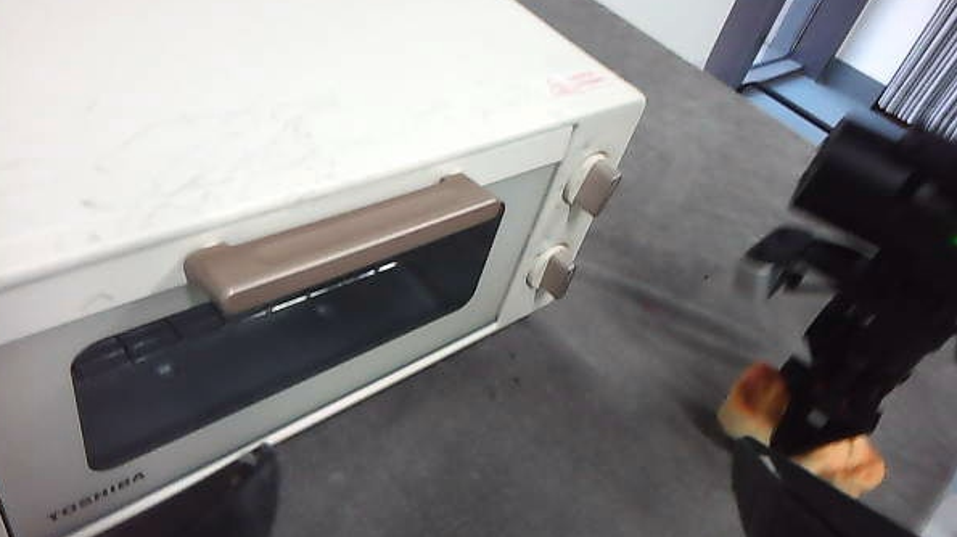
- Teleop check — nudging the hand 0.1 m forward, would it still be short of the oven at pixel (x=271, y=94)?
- Yes
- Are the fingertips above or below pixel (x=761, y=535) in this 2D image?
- Above
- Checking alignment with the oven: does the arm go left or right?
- Left
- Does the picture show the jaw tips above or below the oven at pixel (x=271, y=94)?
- Below
